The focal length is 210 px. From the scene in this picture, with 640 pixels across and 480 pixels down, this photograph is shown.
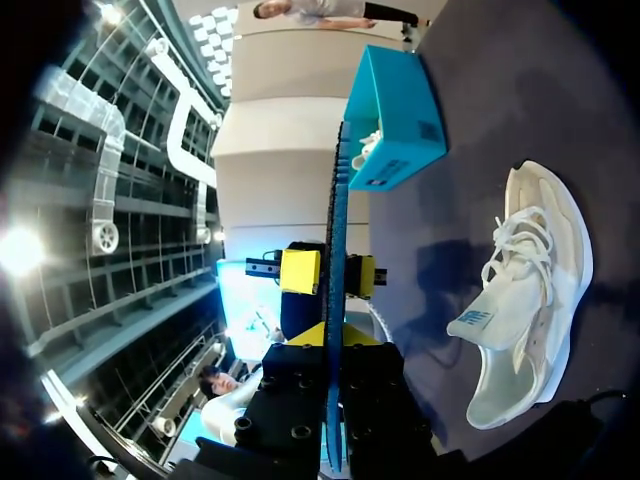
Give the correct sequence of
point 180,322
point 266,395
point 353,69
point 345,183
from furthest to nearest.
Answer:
point 180,322 > point 353,69 > point 345,183 > point 266,395

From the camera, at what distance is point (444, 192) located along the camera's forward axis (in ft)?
1.232

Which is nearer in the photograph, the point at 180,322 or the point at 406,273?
the point at 406,273

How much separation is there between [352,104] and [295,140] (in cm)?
110.9

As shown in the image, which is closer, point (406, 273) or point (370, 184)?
point (406, 273)

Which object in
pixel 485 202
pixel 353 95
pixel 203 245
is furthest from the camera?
pixel 203 245

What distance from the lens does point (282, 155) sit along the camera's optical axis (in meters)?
1.566

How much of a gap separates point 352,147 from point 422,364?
0.699 meters

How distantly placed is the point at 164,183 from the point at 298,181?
5.134 meters

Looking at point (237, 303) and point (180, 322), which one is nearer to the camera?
point (237, 303)

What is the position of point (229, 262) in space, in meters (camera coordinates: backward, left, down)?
(-1.573, 0.856, 0.133)

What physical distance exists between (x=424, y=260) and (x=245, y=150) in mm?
1613

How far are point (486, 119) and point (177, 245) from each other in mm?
7087

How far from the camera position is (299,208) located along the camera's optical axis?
1861 mm

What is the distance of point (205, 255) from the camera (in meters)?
6.395

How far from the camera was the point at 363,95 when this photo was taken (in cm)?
53.5

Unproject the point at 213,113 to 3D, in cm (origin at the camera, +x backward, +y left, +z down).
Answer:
(-495.5, 387.6, -427.0)

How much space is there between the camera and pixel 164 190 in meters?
4.262

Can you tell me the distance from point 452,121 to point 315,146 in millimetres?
1422

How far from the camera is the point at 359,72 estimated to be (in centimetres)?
42.8

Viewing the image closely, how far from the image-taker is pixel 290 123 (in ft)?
5.262

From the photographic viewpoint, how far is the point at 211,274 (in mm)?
6457

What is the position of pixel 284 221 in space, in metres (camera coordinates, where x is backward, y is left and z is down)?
(-1.904, 0.458, -0.229)
